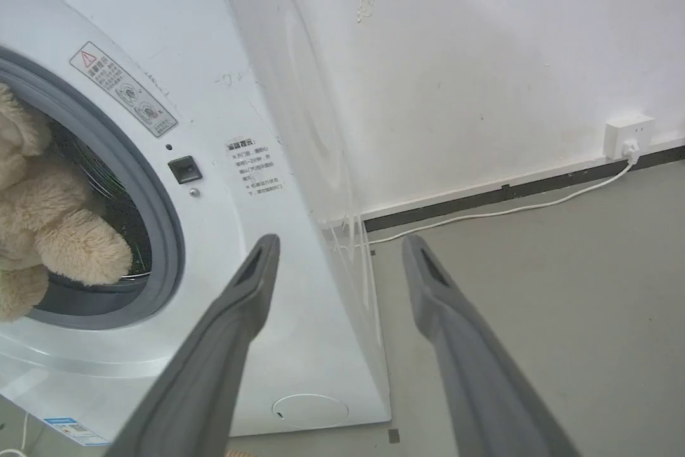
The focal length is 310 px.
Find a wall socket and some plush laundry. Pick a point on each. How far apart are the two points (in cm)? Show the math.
Wall socket: pixel (626, 136), depth ~ 73.2 cm
Plush laundry: pixel (11, 209), depth ~ 27.1 cm
Gap in the image plane ~ 103.1 cm
Depth gap = 73.2 - 27.1 = 46.1 cm
Straight-line distance = sqrt(gap in the image plane**2 + depth gap**2) = sqrt(103.1**2 + 46.1**2) = 112.9 cm
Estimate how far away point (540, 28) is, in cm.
64.3
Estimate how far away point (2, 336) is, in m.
0.42
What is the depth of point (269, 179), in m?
0.25
